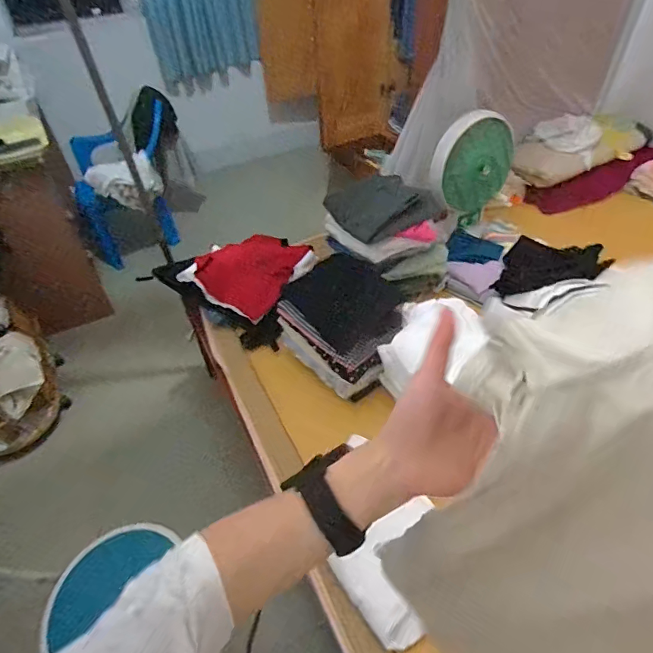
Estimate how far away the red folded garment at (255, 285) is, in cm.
144.1
